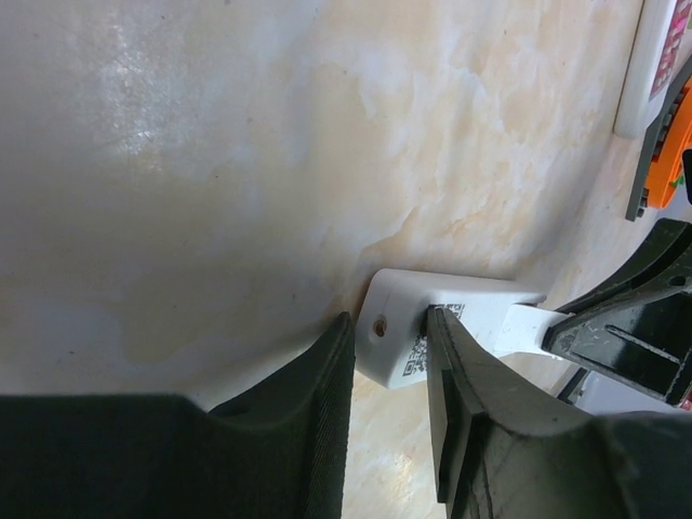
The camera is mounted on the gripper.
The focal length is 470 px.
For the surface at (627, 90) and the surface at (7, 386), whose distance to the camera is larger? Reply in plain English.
Comparing the surface at (627, 90) with the surface at (7, 386), the object at greater depth is the surface at (627, 90).
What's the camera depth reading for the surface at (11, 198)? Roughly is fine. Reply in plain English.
The image puts the surface at (11, 198) at a depth of 0.08m.
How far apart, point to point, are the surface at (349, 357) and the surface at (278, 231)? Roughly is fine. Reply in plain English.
The estimated distance from the surface at (278, 231) to the surface at (349, 357) is 0.04m.
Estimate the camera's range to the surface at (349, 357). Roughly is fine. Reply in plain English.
Relative to the camera, the surface at (349, 357) sits at a depth of 0.13m.
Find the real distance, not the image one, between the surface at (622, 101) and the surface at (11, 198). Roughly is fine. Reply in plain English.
The estimated distance from the surface at (11, 198) to the surface at (622, 101) is 0.32m.
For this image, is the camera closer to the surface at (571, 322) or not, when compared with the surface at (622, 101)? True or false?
true
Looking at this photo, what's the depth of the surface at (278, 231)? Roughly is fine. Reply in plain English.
The range from the camera to the surface at (278, 231) is 0.12m.
